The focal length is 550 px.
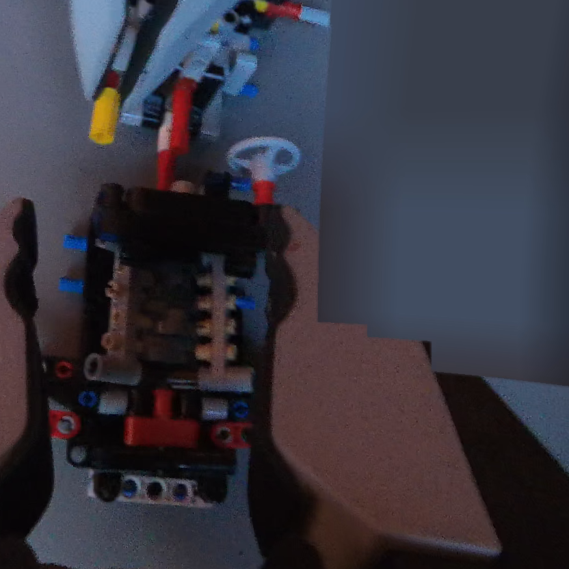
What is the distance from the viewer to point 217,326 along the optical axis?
0.17m

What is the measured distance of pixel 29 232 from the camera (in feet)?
0.37

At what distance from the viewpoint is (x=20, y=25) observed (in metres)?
0.20

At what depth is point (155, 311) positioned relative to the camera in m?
0.17

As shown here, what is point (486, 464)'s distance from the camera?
7.9cm

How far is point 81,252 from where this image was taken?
19.0 cm
